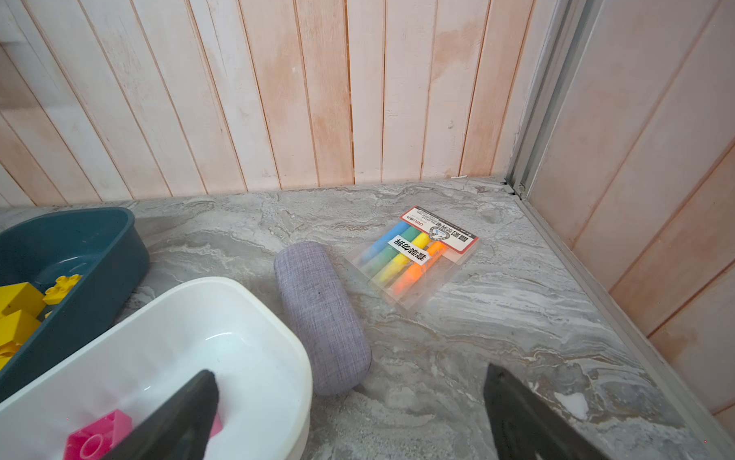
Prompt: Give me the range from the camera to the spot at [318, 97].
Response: 40.9 centimeters.

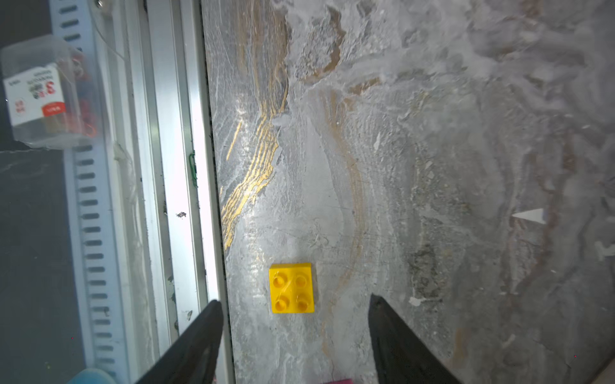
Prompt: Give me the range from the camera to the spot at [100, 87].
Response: 18.0 centimeters.

